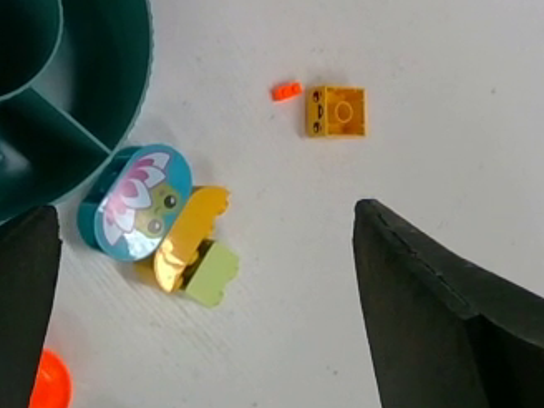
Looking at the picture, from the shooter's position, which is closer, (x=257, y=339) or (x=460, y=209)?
(x=257, y=339)

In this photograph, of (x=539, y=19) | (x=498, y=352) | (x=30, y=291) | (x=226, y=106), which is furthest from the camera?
(x=539, y=19)

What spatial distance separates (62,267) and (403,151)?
0.245m

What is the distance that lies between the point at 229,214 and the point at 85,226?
0.092m

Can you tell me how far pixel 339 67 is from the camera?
430 mm

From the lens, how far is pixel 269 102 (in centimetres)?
40.2

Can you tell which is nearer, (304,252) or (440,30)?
(304,252)

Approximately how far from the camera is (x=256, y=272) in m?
0.403

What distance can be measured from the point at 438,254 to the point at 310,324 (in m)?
0.322

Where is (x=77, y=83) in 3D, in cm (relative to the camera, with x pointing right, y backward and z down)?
(-9.4, -30.8, -5.8)

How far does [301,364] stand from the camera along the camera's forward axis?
42.3cm

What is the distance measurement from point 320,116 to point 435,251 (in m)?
0.300

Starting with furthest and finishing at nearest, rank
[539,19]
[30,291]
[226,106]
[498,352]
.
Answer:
[539,19] > [226,106] > [30,291] > [498,352]

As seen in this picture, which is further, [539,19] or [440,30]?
[539,19]

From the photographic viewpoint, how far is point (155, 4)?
35.9cm

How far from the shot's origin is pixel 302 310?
42.2 cm

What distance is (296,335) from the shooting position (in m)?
0.420

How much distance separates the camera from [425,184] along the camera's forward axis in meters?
0.474

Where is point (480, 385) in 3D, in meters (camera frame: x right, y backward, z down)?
(0.024, -0.079, 0.021)

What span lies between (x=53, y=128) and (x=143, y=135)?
3.87 inches

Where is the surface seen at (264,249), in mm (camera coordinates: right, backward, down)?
(-5, -405, 27)

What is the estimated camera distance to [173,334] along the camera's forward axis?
37.6 centimetres

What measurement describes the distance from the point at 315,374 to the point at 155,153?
0.609 ft
